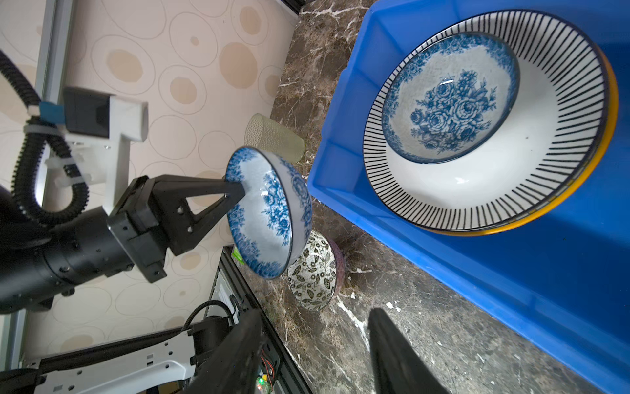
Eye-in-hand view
**In an image editor, if I drag the gripper horizontally until it overlaps the frosted tumbler, which direction, left or right, do I drag?**
left

**Which direction, left or right, would the frosted tumbler travel in this view if relocated to the gripper's other side?**
right

